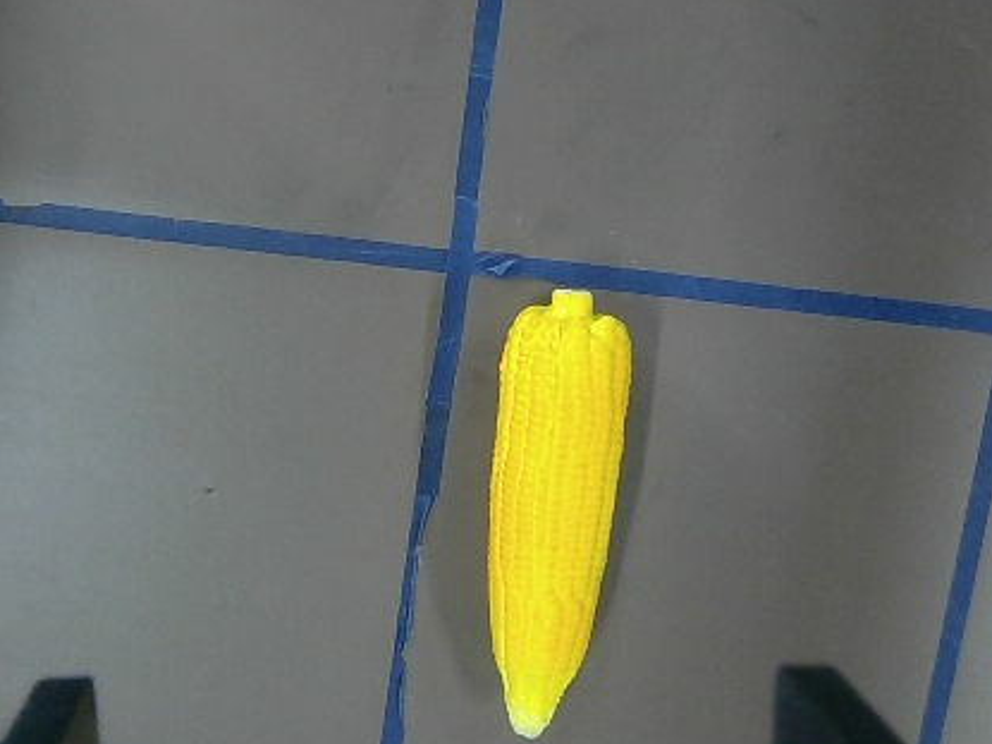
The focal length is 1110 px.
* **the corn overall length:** 185 mm
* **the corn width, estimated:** 46 mm
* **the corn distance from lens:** 418 mm
